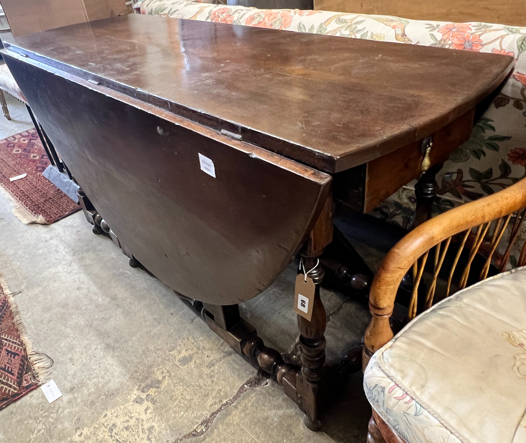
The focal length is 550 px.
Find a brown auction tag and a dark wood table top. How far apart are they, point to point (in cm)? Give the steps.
Brown auction tag: at (304, 296), depth ~ 138.2 cm
Dark wood table top: at (278, 80), depth ~ 143.8 cm
Offset in the image plane ~ 56.4 cm
Depth offset = 143.8 - 138.2 = 5.6 cm
Total distance = sqrt(offset in the image plane**2 + depth offset**2) = sqrt(56.4**2 + 5.6**2) = 56.7 cm
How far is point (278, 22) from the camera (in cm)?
211.8
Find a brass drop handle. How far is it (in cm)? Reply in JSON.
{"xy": [426, 153], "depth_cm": 130.1}
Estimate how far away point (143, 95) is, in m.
1.451
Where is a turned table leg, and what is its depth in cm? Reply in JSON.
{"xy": [315, 324], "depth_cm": 145.5}
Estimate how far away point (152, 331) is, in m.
2.052
